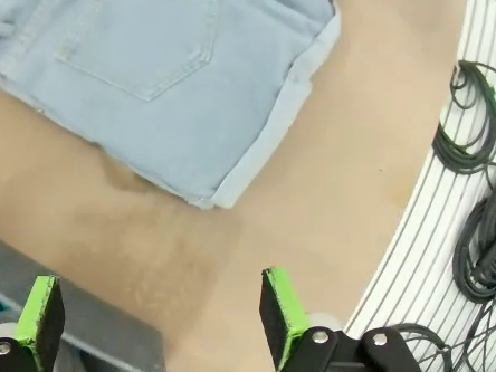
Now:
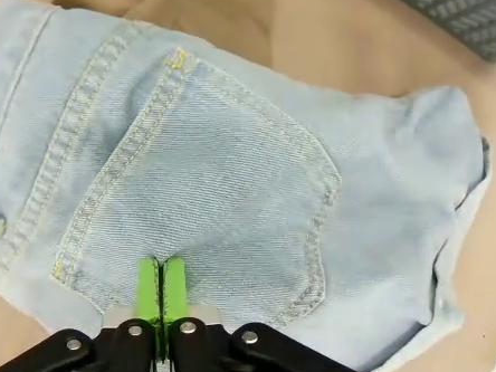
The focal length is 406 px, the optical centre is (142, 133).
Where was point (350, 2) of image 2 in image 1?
out of view
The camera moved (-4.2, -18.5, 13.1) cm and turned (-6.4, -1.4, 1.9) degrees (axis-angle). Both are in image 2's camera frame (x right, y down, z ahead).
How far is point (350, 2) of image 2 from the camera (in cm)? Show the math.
Same point in image 1: out of view, so can't triangulate
Depth by eye: about 24.5 cm
